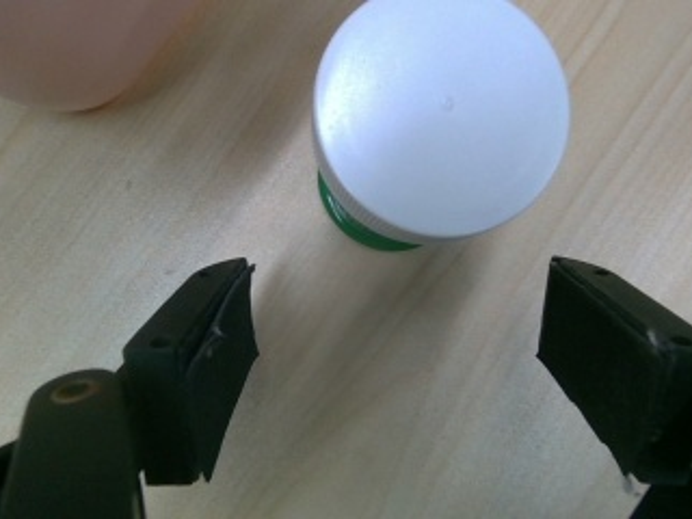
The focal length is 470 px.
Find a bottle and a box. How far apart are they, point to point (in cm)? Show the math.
Bottle: at (440, 120), depth: about 7.1 cm
Box: at (33, 44), depth: about 8.6 cm
Gap across the image: about 7.4 cm
Depth gap = 8.6 - 7.1 = 1.5 cm
Distance = sqrt(gap across the image^2 + depth gap^2) = sqrt(7.4^2 + 1.5^2) = 7.6 cm
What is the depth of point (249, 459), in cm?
12.1
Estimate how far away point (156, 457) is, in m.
0.07
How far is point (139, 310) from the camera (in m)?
0.12
